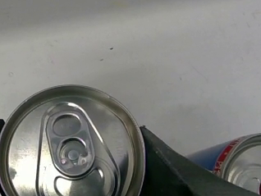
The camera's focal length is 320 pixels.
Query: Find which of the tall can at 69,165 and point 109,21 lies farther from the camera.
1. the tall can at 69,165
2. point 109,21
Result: 2
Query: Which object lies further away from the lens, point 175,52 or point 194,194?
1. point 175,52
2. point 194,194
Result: 1
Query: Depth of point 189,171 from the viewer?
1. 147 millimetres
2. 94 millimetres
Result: 2
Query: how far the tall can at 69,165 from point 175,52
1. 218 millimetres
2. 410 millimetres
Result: 1
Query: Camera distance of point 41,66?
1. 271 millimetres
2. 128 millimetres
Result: 1
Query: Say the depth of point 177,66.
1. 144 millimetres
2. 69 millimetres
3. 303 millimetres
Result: 3
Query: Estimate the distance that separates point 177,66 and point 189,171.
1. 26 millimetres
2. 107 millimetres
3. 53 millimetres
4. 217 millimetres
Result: 4
